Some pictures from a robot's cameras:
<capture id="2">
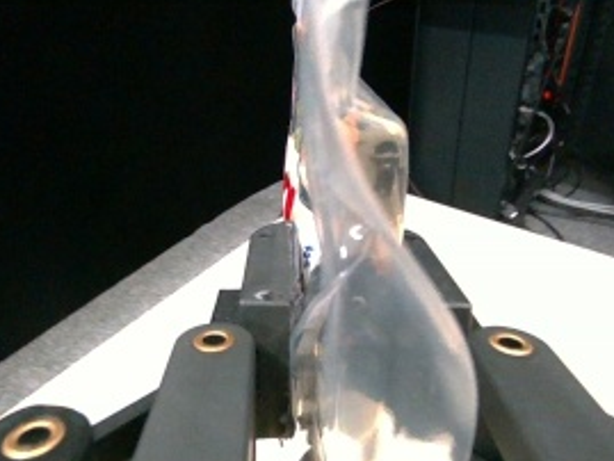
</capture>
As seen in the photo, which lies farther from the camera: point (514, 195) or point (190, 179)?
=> point (514, 195)
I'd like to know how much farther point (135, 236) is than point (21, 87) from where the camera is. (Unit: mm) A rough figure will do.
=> 299
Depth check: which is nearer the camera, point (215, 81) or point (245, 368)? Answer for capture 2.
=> point (245, 368)
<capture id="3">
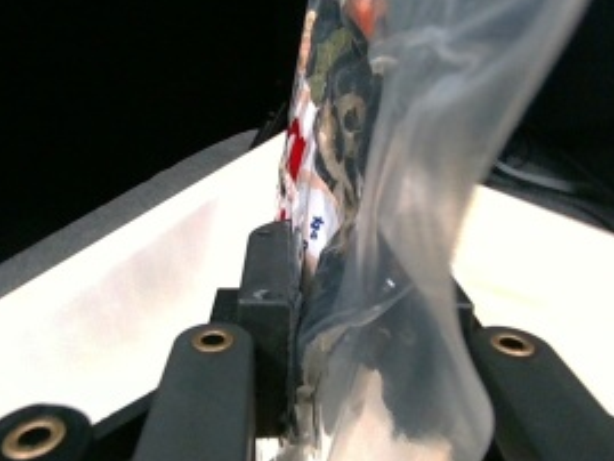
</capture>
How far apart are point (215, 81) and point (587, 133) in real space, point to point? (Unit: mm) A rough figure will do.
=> 1063
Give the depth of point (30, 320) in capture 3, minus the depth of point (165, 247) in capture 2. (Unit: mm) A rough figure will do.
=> -971
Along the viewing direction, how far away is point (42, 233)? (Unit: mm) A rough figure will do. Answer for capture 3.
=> 998
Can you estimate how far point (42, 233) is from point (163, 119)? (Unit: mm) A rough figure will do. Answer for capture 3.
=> 365
